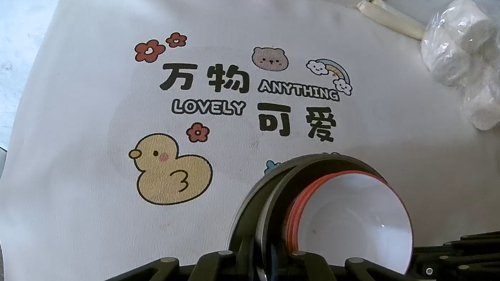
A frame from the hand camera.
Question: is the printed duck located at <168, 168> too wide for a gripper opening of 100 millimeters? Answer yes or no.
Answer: no

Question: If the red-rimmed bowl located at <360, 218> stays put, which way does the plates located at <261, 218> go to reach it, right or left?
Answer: right

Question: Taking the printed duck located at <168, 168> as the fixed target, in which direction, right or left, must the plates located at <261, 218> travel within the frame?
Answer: left

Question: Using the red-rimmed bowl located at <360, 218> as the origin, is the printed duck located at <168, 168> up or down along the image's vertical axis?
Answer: up

